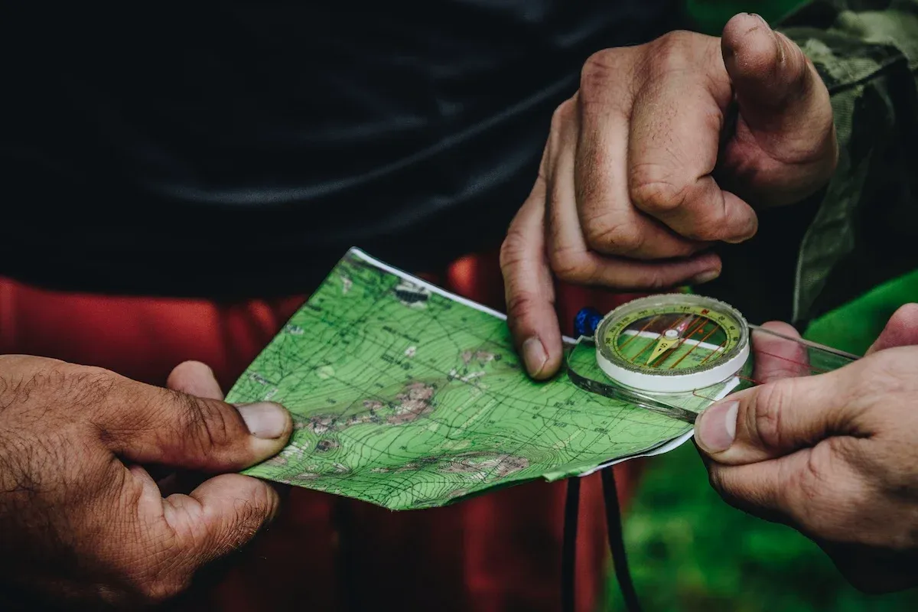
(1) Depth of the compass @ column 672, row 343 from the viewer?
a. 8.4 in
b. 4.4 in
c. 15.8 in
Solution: c
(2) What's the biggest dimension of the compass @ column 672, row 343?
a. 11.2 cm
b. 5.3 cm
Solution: b
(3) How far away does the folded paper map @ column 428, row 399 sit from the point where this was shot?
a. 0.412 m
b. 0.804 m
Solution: a
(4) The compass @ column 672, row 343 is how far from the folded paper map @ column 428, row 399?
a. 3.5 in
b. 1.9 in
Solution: a
